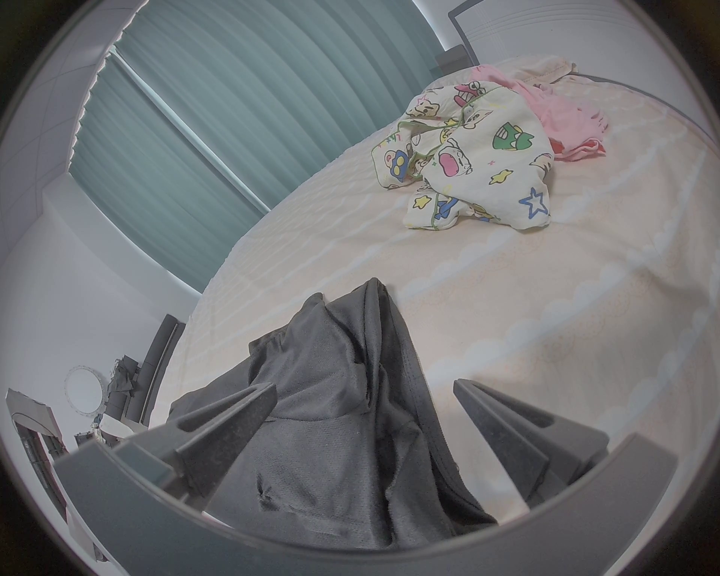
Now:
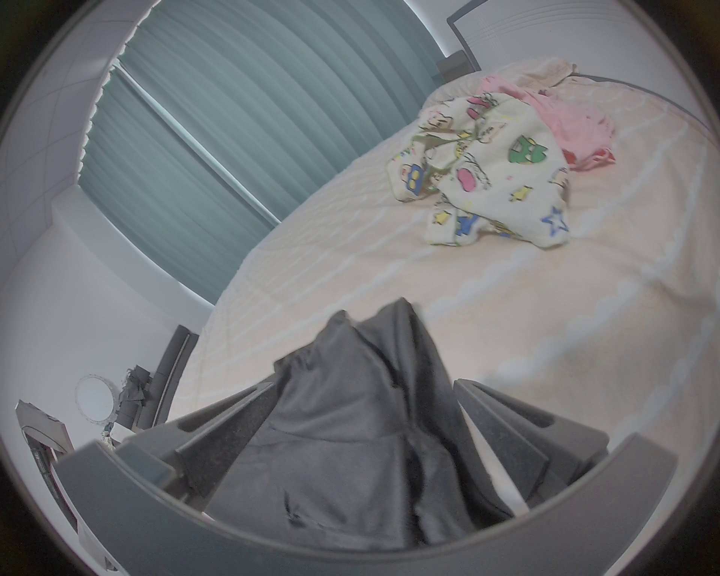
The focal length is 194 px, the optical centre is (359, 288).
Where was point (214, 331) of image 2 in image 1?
[200, 319]
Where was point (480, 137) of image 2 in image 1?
[466, 124]
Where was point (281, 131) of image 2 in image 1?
[275, 119]
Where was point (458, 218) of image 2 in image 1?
[438, 203]
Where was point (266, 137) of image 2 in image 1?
[260, 124]
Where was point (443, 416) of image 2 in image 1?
[408, 398]
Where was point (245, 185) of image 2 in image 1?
[237, 172]
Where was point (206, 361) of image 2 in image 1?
[191, 348]
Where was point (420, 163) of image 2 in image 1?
[405, 149]
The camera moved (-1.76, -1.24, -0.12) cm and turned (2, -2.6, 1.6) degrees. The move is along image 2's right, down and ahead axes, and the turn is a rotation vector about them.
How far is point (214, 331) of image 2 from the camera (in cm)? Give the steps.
Same point in image 1: (200, 319)
Lens distortion: too large to triangulate
Depth ≈ 69.3 cm
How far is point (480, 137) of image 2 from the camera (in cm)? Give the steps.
Same point in image 1: (466, 124)
Lens distortion: too large to triangulate
Depth ≈ 17.0 cm
